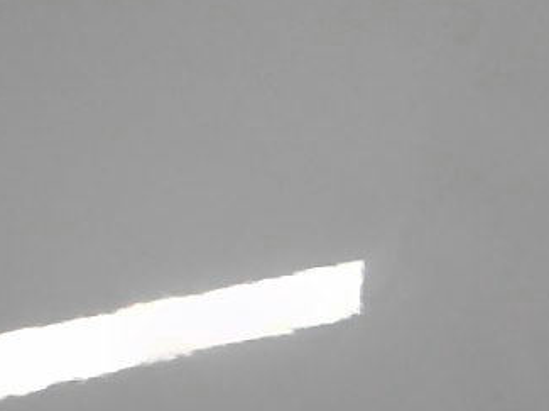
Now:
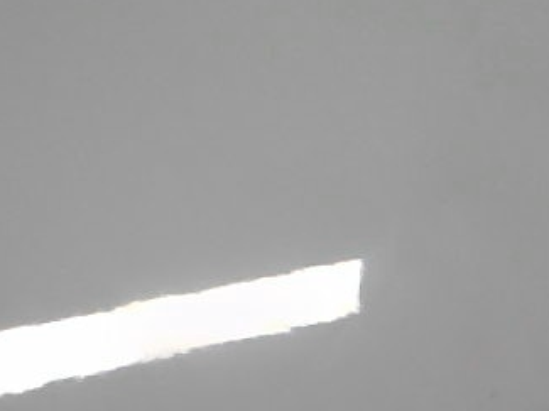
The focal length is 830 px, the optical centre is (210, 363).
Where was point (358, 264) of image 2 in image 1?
[360, 265]
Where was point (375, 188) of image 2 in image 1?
[378, 189]
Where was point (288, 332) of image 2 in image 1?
[290, 333]
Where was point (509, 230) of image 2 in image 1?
[511, 231]
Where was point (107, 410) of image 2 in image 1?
out of view
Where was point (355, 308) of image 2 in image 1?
[357, 309]
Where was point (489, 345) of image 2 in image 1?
[492, 346]
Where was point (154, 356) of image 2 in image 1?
[157, 357]
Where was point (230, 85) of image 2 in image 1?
[232, 86]
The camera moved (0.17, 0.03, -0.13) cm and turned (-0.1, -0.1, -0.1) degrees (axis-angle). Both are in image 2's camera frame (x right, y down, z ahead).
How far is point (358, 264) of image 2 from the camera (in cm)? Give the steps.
Match in image 1: (360, 265)
Lens distortion: small
Corrected for the turn = (360, 265) rotated by (0.1, 0.1, 0.1) degrees = (362, 264)
Shift in x = 362 - 358 = 4 px, too small to triangulate
Estimated depth ≈ 42.1 cm
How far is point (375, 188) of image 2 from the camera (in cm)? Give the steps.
Match in image 1: (378, 189)
Lens distortion: small
Corrected for the turn = (378, 189) rotated by (0.1, 0.1, 0.1) degrees = (380, 188)
Shift in x = 380 - 375 = 5 px, too small to triangulate
Estimated depth ≈ 45.2 cm
